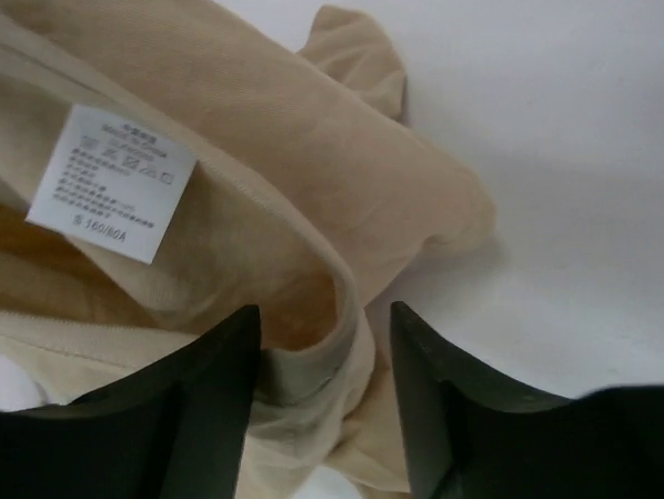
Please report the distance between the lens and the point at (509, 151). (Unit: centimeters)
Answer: about 27.1 centimeters
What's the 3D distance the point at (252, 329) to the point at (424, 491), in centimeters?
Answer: about 6.5 centimeters
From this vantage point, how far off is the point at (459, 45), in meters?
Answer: about 0.320 meters
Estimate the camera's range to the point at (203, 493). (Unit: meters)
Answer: about 0.085 meters
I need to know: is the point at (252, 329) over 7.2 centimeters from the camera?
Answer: yes
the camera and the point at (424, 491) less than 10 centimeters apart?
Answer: yes
